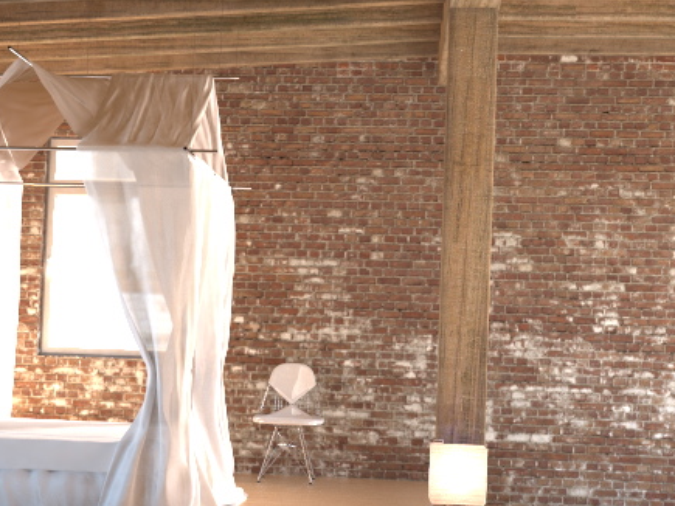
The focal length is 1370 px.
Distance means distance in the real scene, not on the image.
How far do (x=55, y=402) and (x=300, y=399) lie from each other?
6.57 feet

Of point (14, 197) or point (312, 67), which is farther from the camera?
point (312, 67)

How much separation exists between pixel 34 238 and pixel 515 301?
3917 millimetres

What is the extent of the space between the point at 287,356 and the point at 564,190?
2529 millimetres

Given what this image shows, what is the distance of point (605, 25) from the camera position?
1035cm

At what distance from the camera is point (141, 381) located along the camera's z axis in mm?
10972

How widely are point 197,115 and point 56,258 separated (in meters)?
3.65

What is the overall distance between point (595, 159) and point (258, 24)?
2939 mm

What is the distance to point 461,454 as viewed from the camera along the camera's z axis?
25.8 ft

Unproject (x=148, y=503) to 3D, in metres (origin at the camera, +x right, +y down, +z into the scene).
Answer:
(-1.01, 1.35, 7.27)

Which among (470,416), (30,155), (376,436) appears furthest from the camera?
(376,436)

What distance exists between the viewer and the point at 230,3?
9.29 metres

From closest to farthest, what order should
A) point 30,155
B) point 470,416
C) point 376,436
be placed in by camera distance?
point 470,416 → point 30,155 → point 376,436

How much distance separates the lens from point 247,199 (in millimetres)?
11038

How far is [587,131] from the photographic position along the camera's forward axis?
11.0 meters

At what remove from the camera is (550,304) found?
35.7 ft

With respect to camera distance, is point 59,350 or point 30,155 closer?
point 30,155

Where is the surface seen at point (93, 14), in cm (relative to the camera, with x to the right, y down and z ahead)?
(-168, -163, 933)

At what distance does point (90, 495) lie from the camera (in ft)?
24.2

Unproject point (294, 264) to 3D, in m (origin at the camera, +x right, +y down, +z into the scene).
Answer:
(-0.35, 0.09, 10.98)

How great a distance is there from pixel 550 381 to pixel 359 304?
1.60 m

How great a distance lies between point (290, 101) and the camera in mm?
11075
